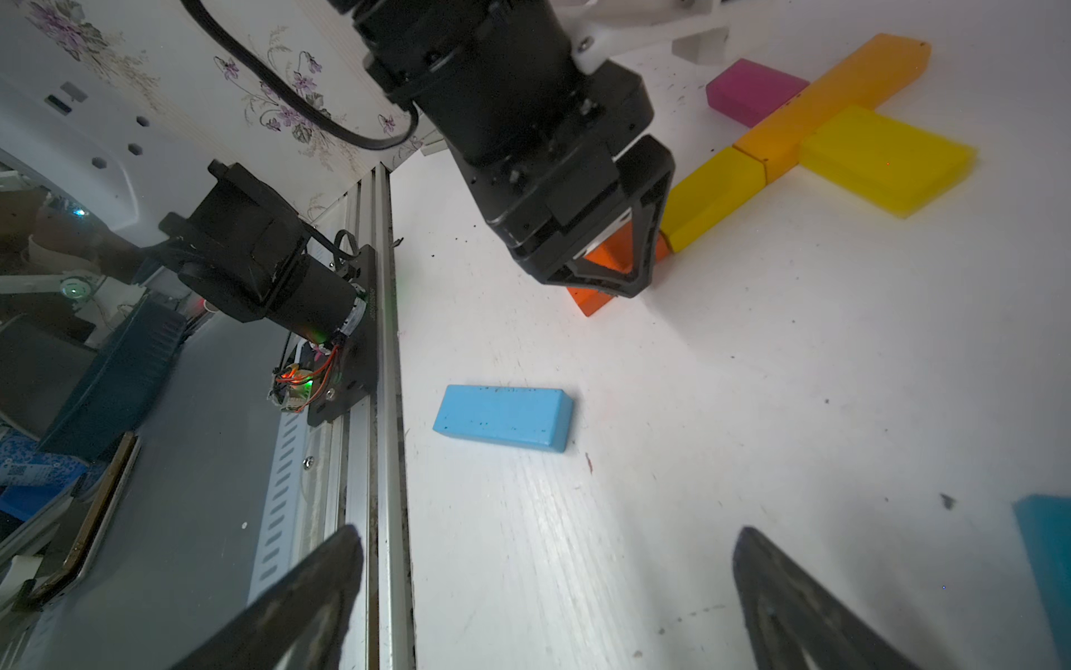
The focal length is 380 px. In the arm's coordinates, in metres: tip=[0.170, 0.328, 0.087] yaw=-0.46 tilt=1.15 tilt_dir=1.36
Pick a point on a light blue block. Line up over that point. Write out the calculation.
Light blue block: at (500, 415)
Where the gripper would land: (636, 577)
Error right in the image ≈ -0.064 m
Error up in the image ≈ 0.074 m
Image right, in the arm's axes = (cos(yaw), sin(yaw)) = (cos(-0.46), sin(-0.46)) = (0.896, -0.444)
Image up, in the arm's axes = (-sin(yaw), cos(yaw)) = (0.444, 0.896)
Move = error right × image right + error up × image up = -0.064 × (0.896, -0.444) + 0.074 × (0.444, 0.896) = (-0.024, 0.095) m
Goal = tip + move = (0.170, 0.328) + (-0.024, 0.095) = (0.146, 0.423) m
Distance to move = √((-0.024)² + 0.095²) = 0.098 m
Lined up before the move (within 0.02 m)? 0.098 ≥ 0.02, so no
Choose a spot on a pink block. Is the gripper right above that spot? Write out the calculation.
Pink block: at (749, 89)
Where the gripper would land: (636, 577)
Error right in the image ≈ 0.114 m
Error up in the image ≈ 0.244 m
Image right, in the arm's axes = (cos(yaw), sin(yaw)) = (cos(-0.46), sin(-0.46)) = (0.896, -0.444)
Image up, in the arm's axes = (-sin(yaw), cos(yaw)) = (0.444, 0.896)
Move = error right × image right + error up × image up = 0.114 × (0.896, -0.444) + 0.244 × (0.444, 0.896) = (0.210, 0.168) m
Goal = tip + move = (0.170, 0.328) + (0.210, 0.168) = (0.380, 0.496) m
Distance to move = √(0.210² + 0.168²) = 0.269 m
Lined up (within 0.02 m)? 0.269 ≥ 0.02, so no
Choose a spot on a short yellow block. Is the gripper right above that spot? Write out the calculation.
Short yellow block: at (890, 161)
Where the gripper would land: (636, 577)
Error right in the image ≈ 0.144 m
Error up in the image ≈ 0.145 m
Image right, in the arm's axes = (cos(yaw), sin(yaw)) = (cos(-0.46), sin(-0.46)) = (0.896, -0.444)
Image up, in the arm's axes = (-sin(yaw), cos(yaw)) = (0.444, 0.896)
Move = error right × image right + error up × image up = 0.144 × (0.896, -0.444) + 0.145 × (0.444, 0.896) = (0.193, 0.066) m
Goal = tip + move = (0.170, 0.328) + (0.193, 0.066) = (0.363, 0.394) m
Distance to move = √(0.193² + 0.066²) = 0.204 m
Lined up (within 0.02 m)? 0.204 ≥ 0.02, so no
